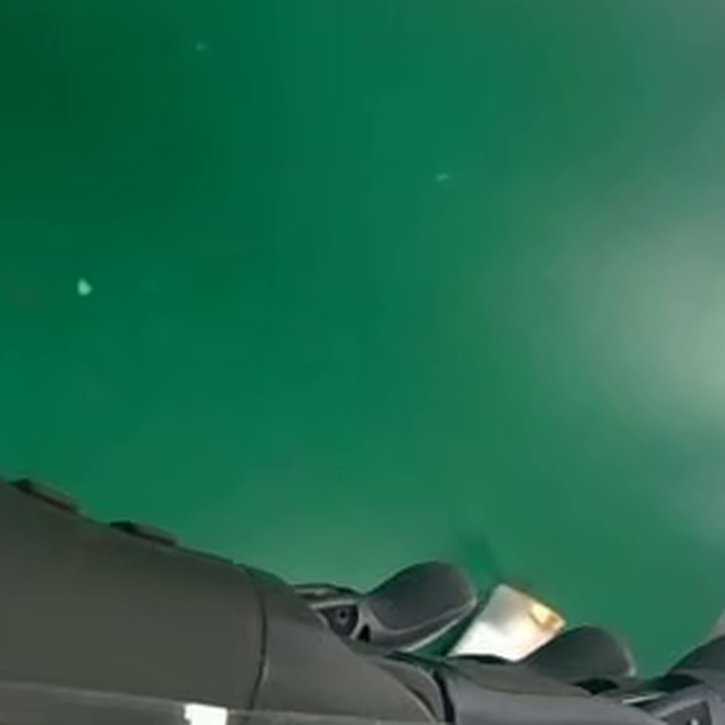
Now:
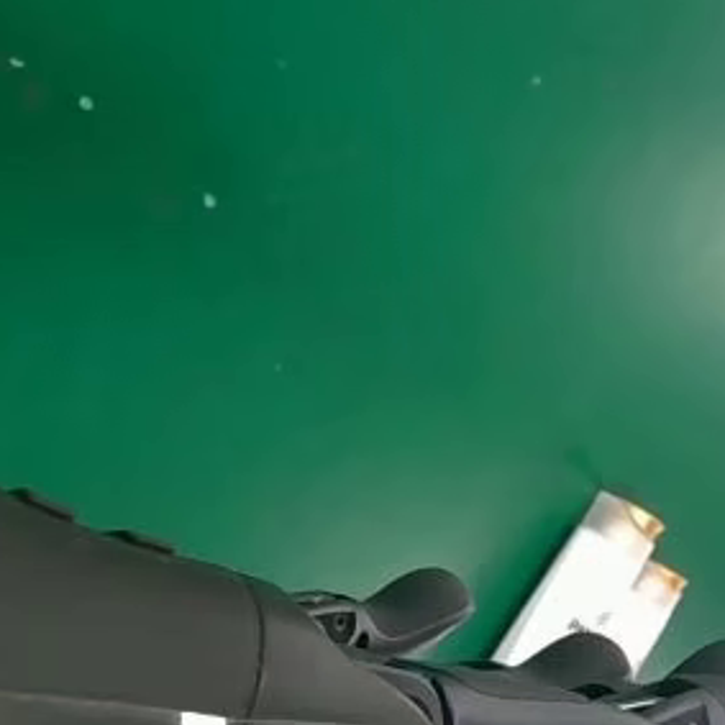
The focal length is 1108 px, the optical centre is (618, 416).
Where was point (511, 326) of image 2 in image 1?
[409, 418]
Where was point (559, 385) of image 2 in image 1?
[459, 478]
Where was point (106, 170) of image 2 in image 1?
out of view
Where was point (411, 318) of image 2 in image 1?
[301, 409]
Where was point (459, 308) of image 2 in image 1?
[354, 400]
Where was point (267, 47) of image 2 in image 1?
[154, 134]
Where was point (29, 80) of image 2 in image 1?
out of view
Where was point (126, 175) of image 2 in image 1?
out of view
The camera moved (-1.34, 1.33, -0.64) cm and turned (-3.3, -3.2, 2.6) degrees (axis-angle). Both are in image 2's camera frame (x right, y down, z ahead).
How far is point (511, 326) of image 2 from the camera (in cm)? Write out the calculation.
Same point in image 1: (409, 418)
Lens distortion: small
Without the rotation = (409, 418) rotated by (3.3, 3.2, -2.6) degrees = (471, 362)
Shift in x = 471 - 511 = -40 px
Pixels from centre = 471 - 618 = -147 px
Depth = (focal length × move right - pixels from centre × move ahead) / shift = (1108 × (-1.34) - (-147) × (-0.64)) / (-40) = (-1484.72 - 94.08) / (-40) = -1578.8 / (-40) = 39.5 cm
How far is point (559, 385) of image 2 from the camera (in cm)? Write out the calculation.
Same point in image 1: (459, 478)
Lens distortion: small
Without the rotation = (459, 478) rotated by (3.3, 3.2, -2.6) degrees = (523, 420)
Shift in x = 523 - 559 = -36 px
Pixels from centre = 523 - 618 = -95 px
Depth = (focal length × move right - pixels from centre × move ahead) / shift = (1108 × (-1.34) - (-95) × (-0.64)) / (-36) = (-1484.72 - 60.8) / (-36) = -1545.52 / (-36) = 42.9 cm
